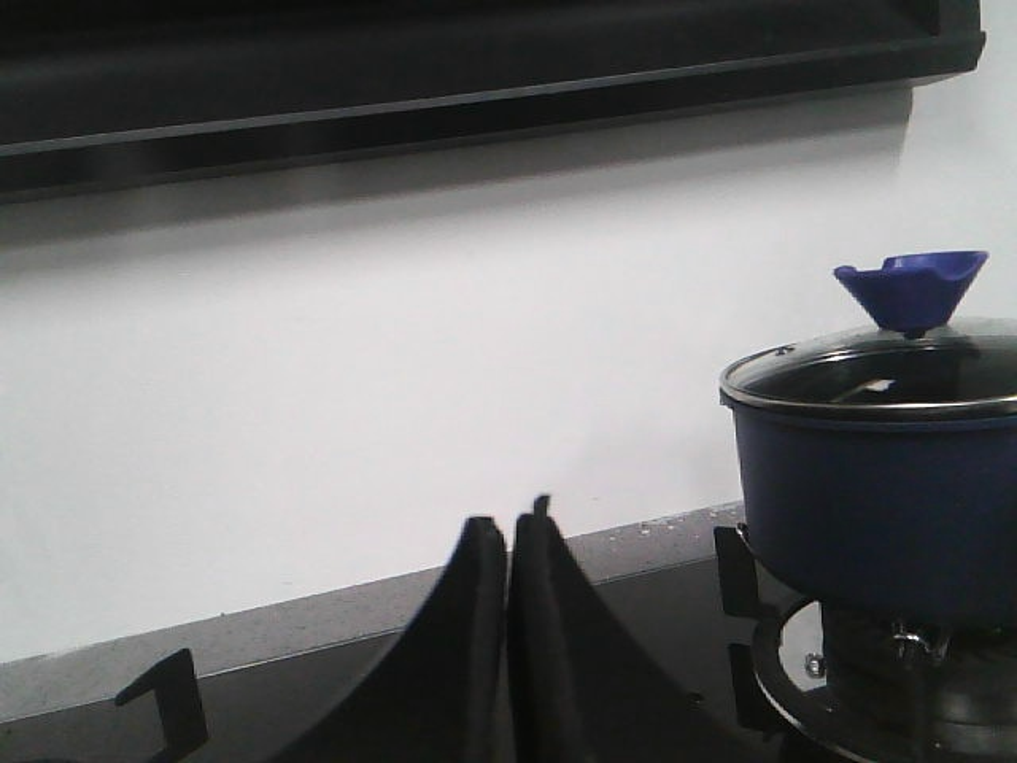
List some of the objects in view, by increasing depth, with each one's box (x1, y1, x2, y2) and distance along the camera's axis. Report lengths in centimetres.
- black gas stove: [0, 499, 1017, 763], 6.5 cm
- dark blue cooking pot: [721, 253, 1017, 628], 29.3 cm
- black range hood: [0, 0, 985, 199], 48.3 cm

